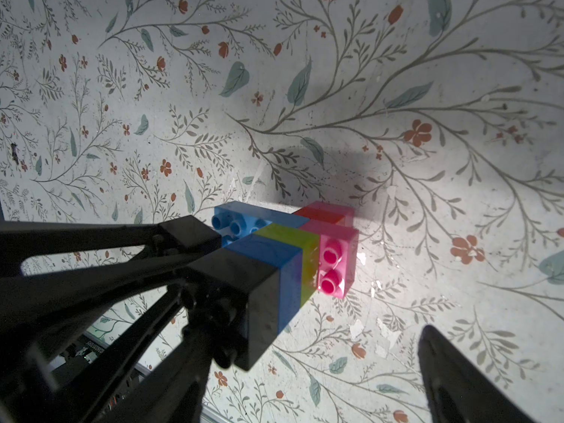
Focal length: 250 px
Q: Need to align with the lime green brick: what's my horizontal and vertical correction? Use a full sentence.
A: Move 0.016 m to the left and 0.013 m up to align with the lime green brick.
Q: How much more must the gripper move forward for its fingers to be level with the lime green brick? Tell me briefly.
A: Approx. 0.043 m.
